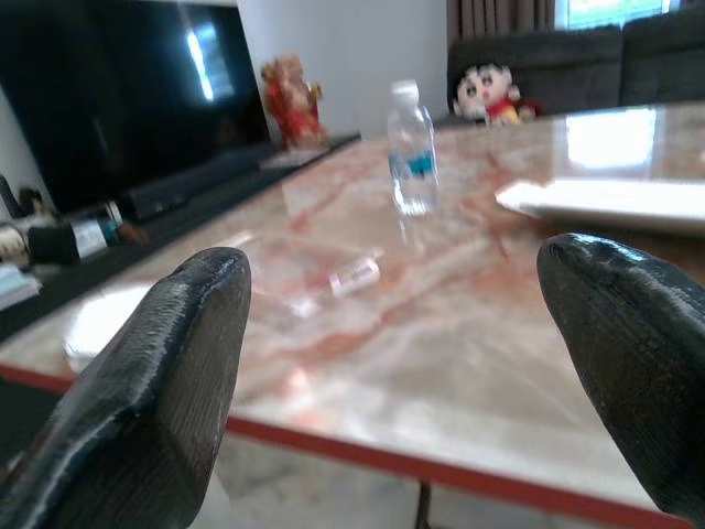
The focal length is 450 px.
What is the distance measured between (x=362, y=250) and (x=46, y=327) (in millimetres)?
292

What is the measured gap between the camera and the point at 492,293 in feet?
1.056

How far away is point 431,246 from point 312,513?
79.4 cm

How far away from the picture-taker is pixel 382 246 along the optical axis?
43.6 cm

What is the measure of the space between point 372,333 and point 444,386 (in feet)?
0.233

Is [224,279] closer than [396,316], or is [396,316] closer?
[224,279]

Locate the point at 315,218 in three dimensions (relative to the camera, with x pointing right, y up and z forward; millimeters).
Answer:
(-44, 50, 557)

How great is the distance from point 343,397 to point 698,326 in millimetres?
209

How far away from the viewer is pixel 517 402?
0.734ft

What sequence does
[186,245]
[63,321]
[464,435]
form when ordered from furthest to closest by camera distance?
[186,245] → [63,321] → [464,435]

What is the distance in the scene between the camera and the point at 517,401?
22.4cm

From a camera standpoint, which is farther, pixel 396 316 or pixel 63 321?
pixel 63 321

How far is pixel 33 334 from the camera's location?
38.8cm

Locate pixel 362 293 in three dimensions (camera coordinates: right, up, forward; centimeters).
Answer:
(1.0, -2.8, 35.5)

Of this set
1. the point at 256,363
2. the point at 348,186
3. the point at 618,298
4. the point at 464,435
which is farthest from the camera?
the point at 348,186

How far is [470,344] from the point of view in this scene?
27.3 centimetres

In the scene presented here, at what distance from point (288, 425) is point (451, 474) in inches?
3.42

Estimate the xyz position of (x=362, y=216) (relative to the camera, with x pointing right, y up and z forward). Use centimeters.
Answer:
(1.5, 5.0, 53.3)

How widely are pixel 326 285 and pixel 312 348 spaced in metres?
0.087

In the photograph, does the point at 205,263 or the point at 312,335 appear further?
the point at 312,335

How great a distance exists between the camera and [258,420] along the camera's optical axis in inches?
9.61

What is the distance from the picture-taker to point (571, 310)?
88 mm

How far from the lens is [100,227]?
116.3cm
